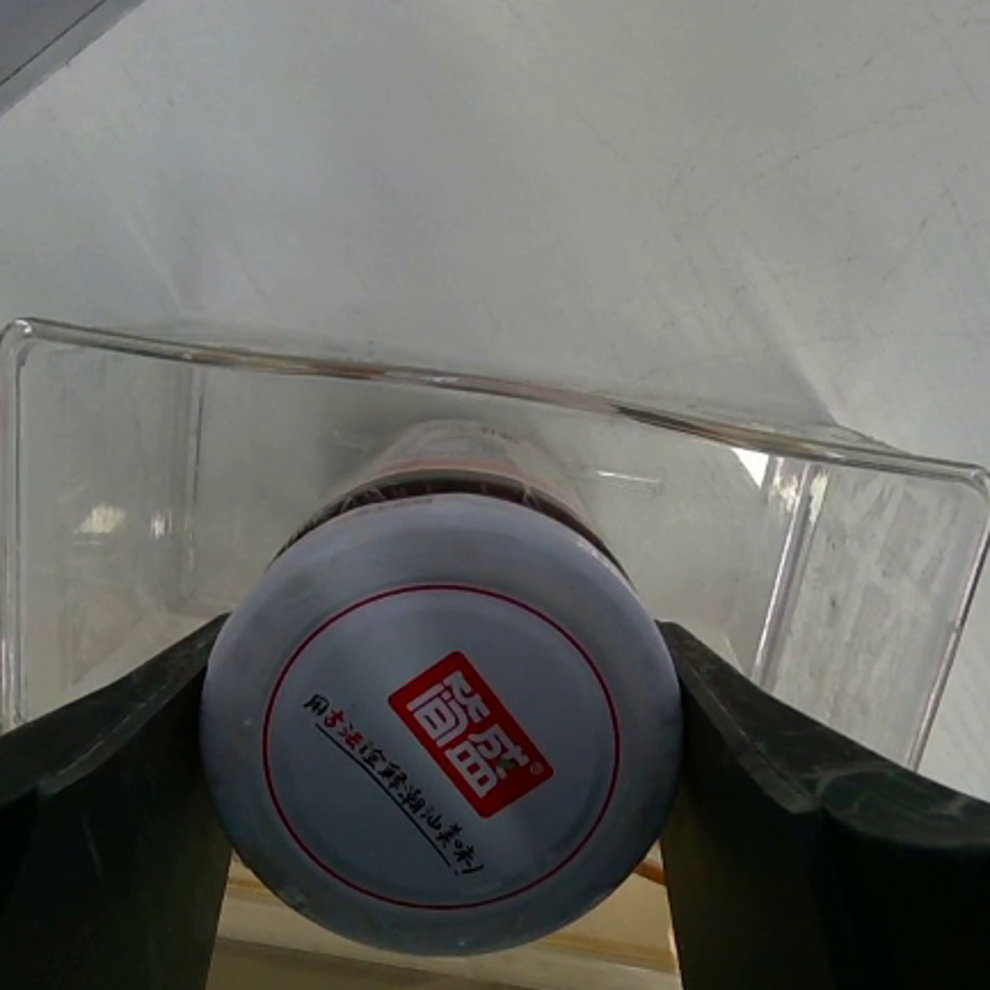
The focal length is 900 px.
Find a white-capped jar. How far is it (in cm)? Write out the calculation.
Pixel: (442, 725)
Edge pixels: (290, 543), (611, 891)
Span in pixels = √((611 - 290)² + (891 - 543)²) = 473 px
Physical span ≈ 5.8 cm
Distance = focal length · physical span / span in pixels = 900 · 5.8 / 473 = 11.0 cm
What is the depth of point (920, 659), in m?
0.214
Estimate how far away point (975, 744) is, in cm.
21.9
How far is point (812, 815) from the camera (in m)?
0.072
